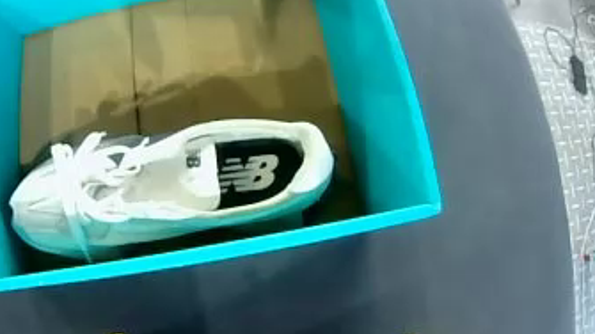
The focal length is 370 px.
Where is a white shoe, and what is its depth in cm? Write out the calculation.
Pixel: (176, 185)
Edge pixels: (161, 136), (182, 237)
Span in the image = sqrt((182 - 161)^2 + (237 - 136)^2) = 103 px
Actual span: about 7.5 cm
Distance = focal length * actual span / span in the image = 370 * 7.5 / 103 = 26.9 cm
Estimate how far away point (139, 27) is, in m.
0.369
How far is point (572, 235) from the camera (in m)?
1.202
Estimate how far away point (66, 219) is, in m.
0.269
